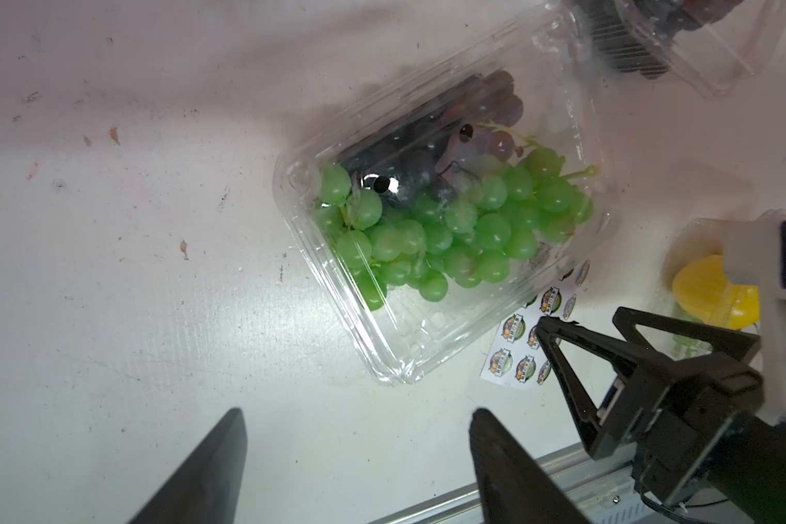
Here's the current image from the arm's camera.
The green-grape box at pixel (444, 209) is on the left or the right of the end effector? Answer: right
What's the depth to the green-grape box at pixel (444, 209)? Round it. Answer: about 0.19 m
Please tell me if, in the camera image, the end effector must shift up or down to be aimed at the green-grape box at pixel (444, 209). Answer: up
